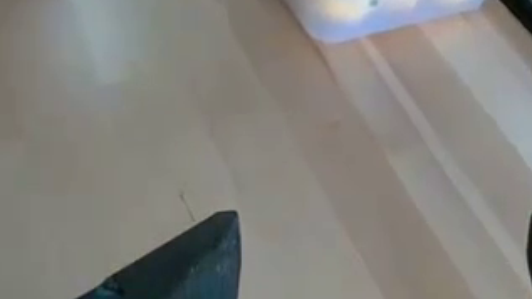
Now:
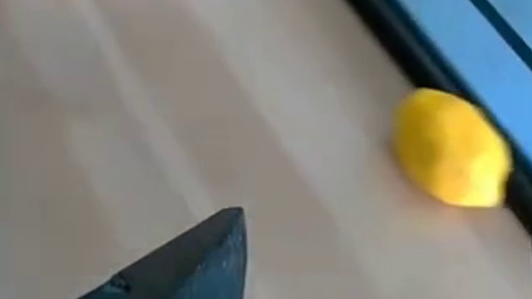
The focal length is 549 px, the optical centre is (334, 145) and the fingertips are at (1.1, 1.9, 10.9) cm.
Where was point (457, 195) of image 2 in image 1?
out of view
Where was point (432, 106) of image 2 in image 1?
out of view
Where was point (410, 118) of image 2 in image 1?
out of view
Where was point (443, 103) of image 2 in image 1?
out of view
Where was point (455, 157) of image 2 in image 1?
out of view
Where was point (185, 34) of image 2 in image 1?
[458, 96]
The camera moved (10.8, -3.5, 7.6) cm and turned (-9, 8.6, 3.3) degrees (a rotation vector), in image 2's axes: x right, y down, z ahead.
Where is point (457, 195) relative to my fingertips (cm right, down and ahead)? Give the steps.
In image 1: out of view, so can't triangulate
Depth by eye ≈ 28.4 cm
Right of the camera = (x - centre x) × depth / focal length = (457 - 334) × 28.4 / 549 = 6.4 cm
Down from the camera = (y - centre y) × depth / focal length = (195 - 145) × 28.4 / 549 = 2.6 cm
From the fingertips = (right, down, depth) - fingertips = (6.4, 2.6, 28.4) - (1.1, 1.9, 10.9) = (5.3, 0.7, 17.5) cm
Between the fingers? no
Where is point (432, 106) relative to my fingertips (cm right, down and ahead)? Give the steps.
In image 1: out of view, so can't triangulate
Depth by eye ≈ 28.7 cm
Right of the camera = (x - centre x) × depth / focal length = (432 - 334) × 28.7 / 549 = 5.1 cm
Down from the camera = (y - centre y) × depth / focal length = (106 - 145) × 28.7 / 549 = -2.0 cm
From the fingertips = (right, down, depth) - fingertips = (5.1, -2.0, 28.7) - (1.1, 1.9, 10.9) = (4.0, -3.9, 17.8) cm
Between the fingers? no
